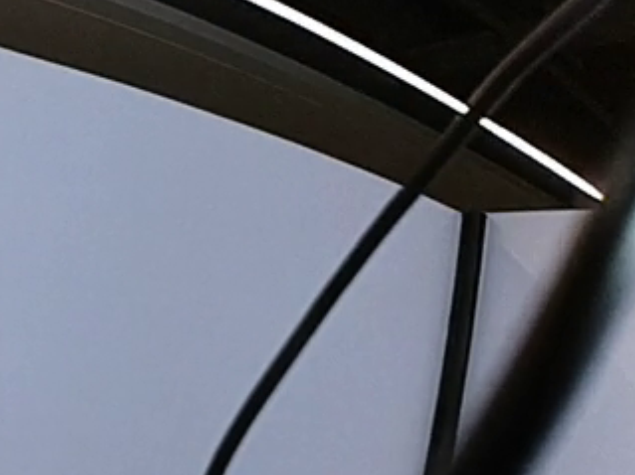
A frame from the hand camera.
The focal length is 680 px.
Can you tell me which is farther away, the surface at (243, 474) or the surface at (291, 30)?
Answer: The surface at (291, 30)
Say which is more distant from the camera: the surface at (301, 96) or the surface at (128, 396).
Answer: The surface at (301, 96)
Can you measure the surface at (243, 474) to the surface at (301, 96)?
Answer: Around 1.67m
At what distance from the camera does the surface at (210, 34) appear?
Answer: Around 2.02m
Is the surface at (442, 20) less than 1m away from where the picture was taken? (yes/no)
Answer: No
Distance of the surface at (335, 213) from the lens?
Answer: Around 0.90m
